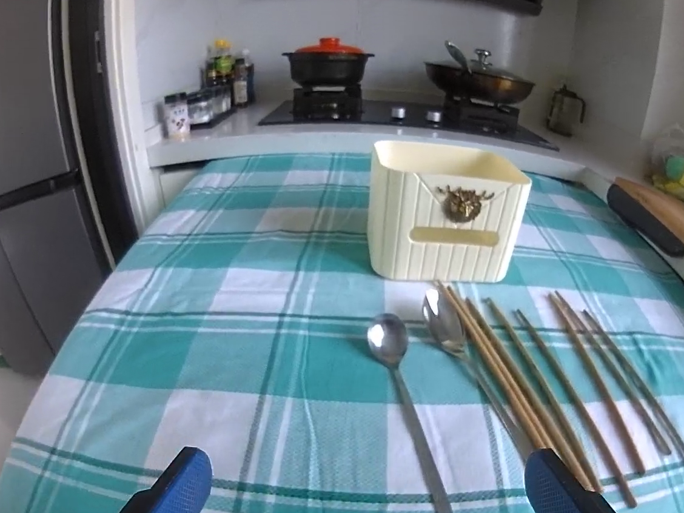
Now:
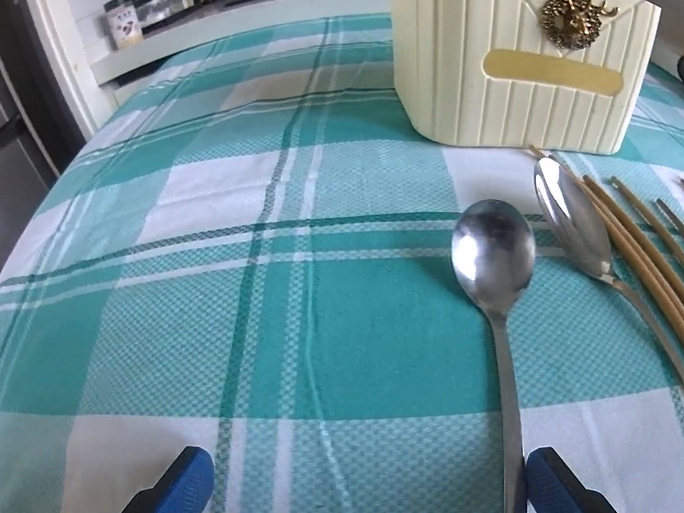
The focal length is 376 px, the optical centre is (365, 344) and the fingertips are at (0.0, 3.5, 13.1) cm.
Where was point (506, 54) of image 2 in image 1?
[422, 229]
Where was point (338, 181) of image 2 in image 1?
[325, 295]
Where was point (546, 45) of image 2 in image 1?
[446, 222]
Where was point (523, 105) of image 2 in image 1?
[432, 256]
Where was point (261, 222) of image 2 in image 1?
[283, 312]
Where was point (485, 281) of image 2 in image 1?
[386, 349]
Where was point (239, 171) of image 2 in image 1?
[271, 280]
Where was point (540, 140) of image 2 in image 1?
[444, 276]
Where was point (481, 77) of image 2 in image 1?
[407, 242]
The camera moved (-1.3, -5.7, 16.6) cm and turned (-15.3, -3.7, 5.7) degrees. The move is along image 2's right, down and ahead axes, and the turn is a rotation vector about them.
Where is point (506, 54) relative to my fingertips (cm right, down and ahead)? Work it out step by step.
Match in image 1: (422, 229)
Lens distortion: too large to triangulate
Depth ≈ 14.4 cm
Right of the camera ≈ 7.5 cm
Down from the camera ≈ -15.4 cm
From the fingertips = (right, down, depth) − fingertips = (7.5, -15.4, 14.4) − (0.0, 3.5, 13.1) = (7.5, -18.9, 1.3) cm
Between the fingers? no
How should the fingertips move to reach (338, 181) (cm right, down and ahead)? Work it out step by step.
Match in image 1: (325, 295)
Lens distortion: too large to triangulate
Depth ≈ 18.7 cm
Right of the camera ≈ -1.5 cm
Down from the camera ≈ -8.8 cm
From the fingertips = (right, down, depth) − fingertips = (-1.5, -8.8, 18.7) − (0.0, 3.5, 13.1) = (-1.5, -12.3, 5.6) cm
Between the fingers? no
